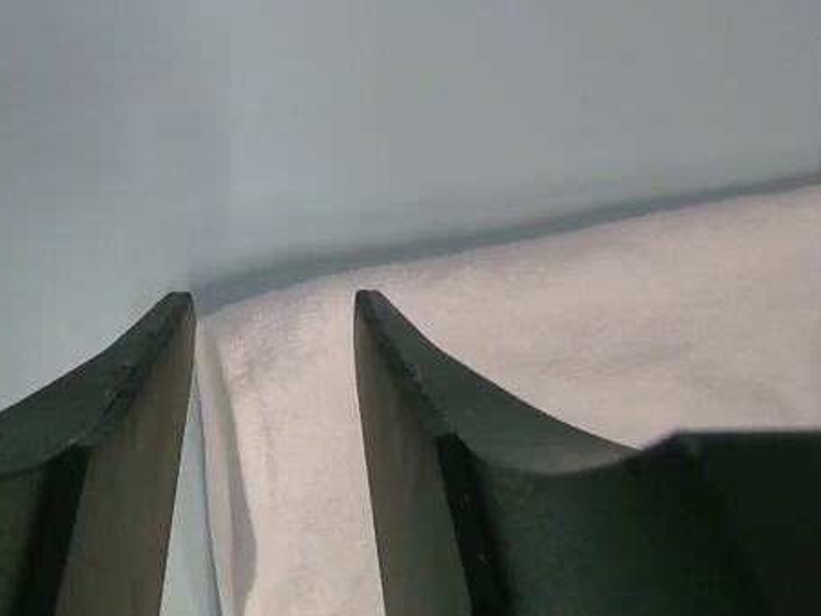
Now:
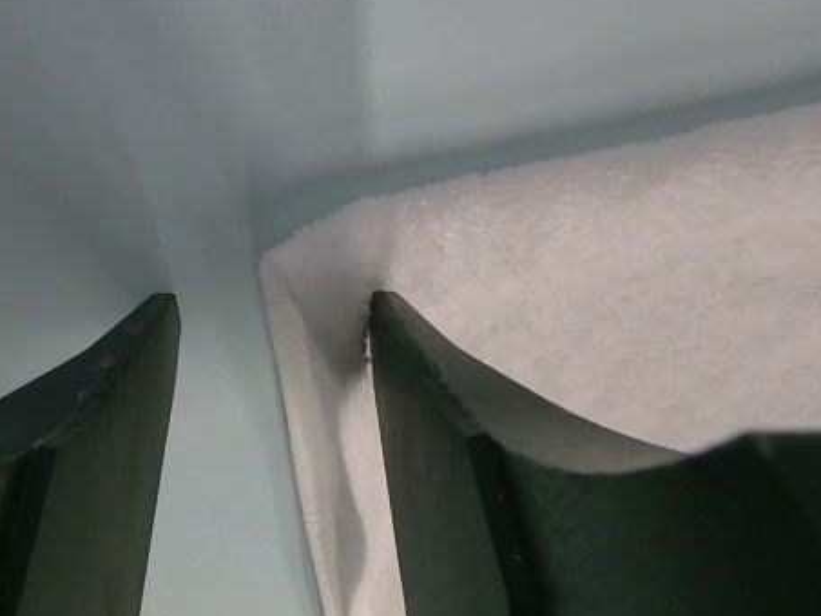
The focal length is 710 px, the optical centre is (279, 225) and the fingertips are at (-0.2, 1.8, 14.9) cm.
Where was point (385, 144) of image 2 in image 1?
[272, 245]
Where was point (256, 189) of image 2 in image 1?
[192, 268]
